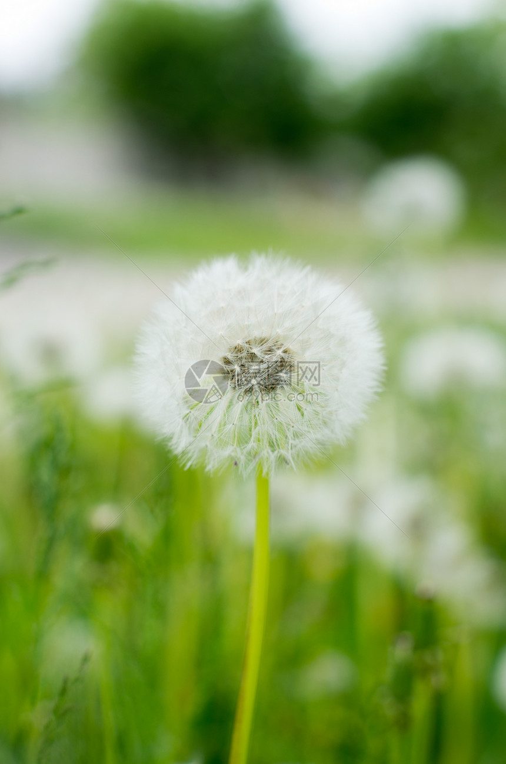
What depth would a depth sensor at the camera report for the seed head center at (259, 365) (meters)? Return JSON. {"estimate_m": 0.186}
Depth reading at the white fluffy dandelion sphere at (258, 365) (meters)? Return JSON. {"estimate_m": 0.186}
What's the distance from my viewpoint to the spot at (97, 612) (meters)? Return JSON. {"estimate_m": 0.242}
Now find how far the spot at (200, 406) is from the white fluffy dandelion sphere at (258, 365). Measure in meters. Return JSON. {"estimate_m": 0.014}
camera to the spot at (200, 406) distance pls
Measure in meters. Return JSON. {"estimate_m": 0.183}
